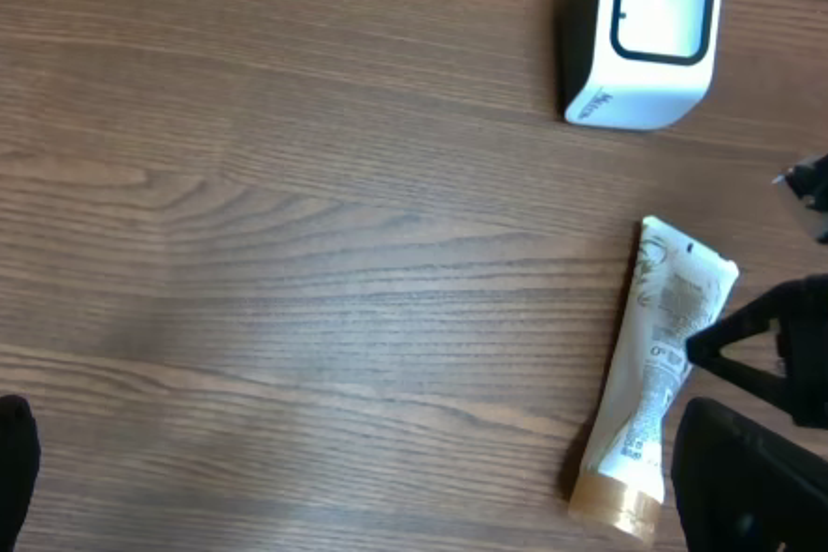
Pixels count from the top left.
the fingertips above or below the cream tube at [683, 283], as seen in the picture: below
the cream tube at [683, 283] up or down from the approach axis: down
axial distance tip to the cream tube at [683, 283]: 29 centimetres
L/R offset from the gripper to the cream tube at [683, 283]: right: 24 centimetres
